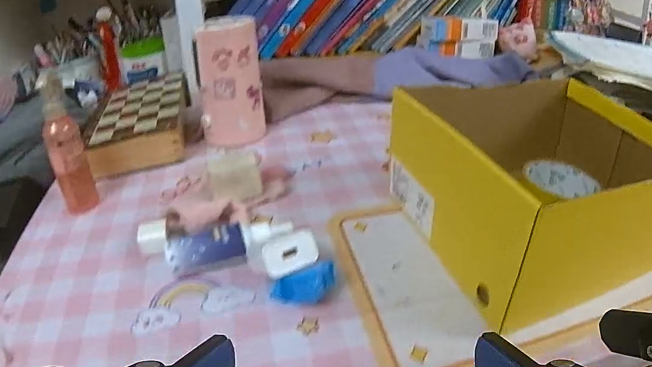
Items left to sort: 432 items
Ranking the beige mat at pixel [396, 293] and the small cream box at pixel [234, 174] by distance from the camera, which comes out farther?
It would be the small cream box.
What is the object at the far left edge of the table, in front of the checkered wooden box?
It is a small bottle of pinkish-orange liquid.
What's the actual width across the blue crumpled bag at pixel [304, 286]?
Around 2.9cm, I'd say.
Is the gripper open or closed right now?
The gripper is open, with its two dark tips apart at the bottom of the view.
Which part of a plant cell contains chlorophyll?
The chloroplast
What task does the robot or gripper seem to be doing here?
It seems to be tidying small items from the table into the open yellow box.
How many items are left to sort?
There are 432 items left to sort.
Which lies at a shorter distance from the camera: the tape roll at pixel [560, 178] or the white charger at pixel [289, 252]?
The white charger is closest.
